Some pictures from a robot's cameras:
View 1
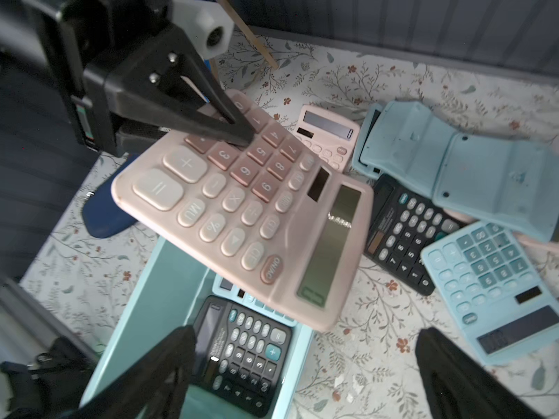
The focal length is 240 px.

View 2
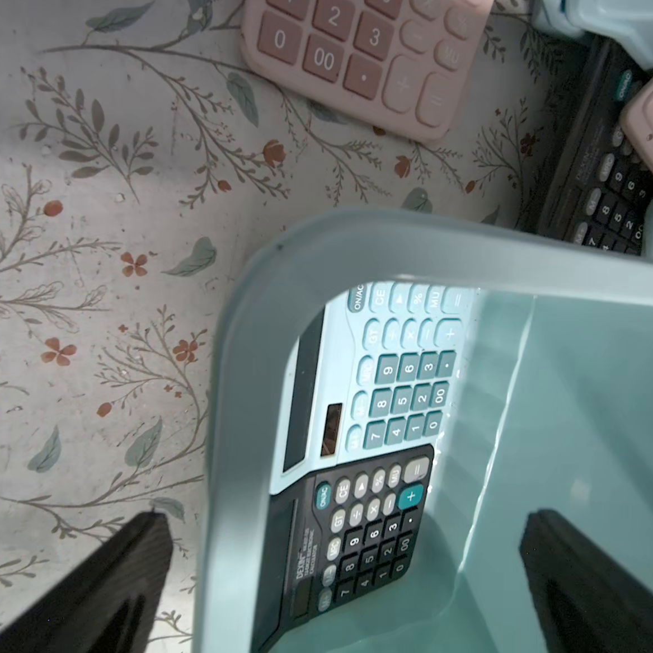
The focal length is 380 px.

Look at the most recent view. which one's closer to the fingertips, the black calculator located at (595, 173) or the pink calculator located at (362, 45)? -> the pink calculator
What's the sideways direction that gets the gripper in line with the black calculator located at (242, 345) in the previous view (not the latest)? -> left
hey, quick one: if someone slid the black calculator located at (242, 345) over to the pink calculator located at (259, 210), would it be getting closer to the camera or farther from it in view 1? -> closer
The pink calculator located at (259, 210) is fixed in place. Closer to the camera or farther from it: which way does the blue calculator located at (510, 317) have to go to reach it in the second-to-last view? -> closer
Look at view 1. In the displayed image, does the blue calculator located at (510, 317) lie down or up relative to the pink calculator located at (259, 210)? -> down
